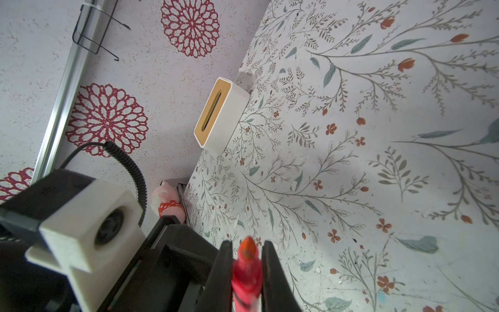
The pink pen at x=247, y=269 has a depth from the camera of 7.2 cm.
